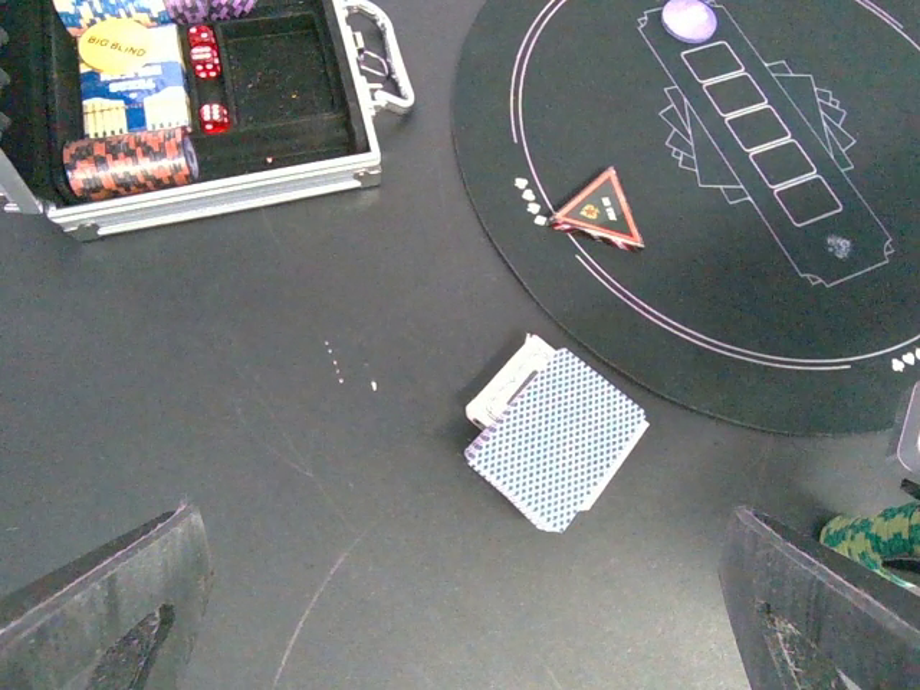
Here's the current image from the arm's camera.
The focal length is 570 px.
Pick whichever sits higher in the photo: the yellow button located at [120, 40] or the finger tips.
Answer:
The yellow button located at [120, 40].
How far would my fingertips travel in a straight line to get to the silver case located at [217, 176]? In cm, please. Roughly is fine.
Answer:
About 35 centimetres.
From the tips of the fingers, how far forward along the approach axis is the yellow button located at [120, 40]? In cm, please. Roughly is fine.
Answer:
About 36 centimetres.
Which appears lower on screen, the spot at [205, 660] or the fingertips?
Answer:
The spot at [205, 660].
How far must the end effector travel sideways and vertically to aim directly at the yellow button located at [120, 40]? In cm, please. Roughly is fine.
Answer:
24 centimetres to the left, 10 centimetres up.
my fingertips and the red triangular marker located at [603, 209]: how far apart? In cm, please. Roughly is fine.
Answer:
About 34 centimetres.
